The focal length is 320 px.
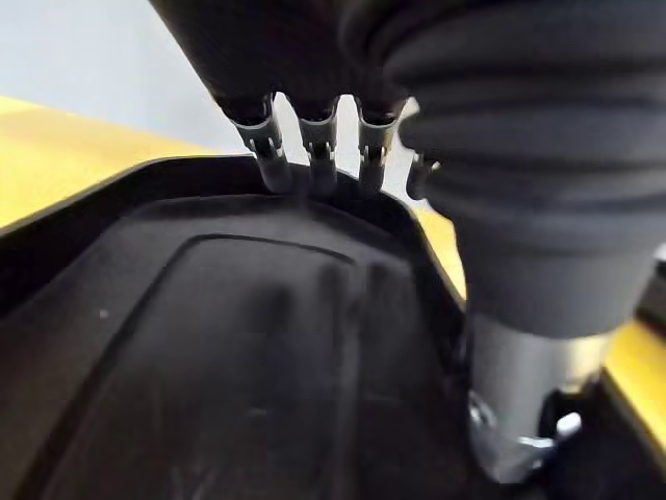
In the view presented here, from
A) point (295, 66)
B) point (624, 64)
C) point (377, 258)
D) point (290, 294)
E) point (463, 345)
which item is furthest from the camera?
point (377, 258)

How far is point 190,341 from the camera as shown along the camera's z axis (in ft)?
0.552

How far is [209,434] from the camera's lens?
139mm

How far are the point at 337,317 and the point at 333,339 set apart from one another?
0.048ft

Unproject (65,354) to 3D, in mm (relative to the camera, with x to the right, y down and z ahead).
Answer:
(-122, 38, 145)

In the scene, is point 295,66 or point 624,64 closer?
point 624,64

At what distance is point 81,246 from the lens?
0.639ft

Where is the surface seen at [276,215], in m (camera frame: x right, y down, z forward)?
(-0.051, -0.043, 0.262)

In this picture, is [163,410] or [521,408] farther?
[163,410]

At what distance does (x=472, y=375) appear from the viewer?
94mm

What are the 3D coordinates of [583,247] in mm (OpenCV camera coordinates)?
(40, -4, 54)

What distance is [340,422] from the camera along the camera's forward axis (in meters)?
0.157

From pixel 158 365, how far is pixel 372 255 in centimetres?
15.9

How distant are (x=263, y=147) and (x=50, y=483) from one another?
14.9 centimetres

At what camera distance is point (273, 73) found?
0.268ft

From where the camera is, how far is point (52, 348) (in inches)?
5.72

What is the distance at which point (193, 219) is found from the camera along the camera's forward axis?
0.239 metres

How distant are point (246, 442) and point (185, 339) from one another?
6.1 cm

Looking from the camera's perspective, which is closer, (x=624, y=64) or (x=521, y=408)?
(x=624, y=64)

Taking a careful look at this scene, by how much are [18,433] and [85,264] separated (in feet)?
0.322

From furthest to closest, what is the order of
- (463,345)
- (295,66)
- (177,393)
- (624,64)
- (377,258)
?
(377,258), (177,393), (463,345), (295,66), (624,64)

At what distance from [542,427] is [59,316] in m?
0.202

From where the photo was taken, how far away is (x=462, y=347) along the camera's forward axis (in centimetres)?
12.4
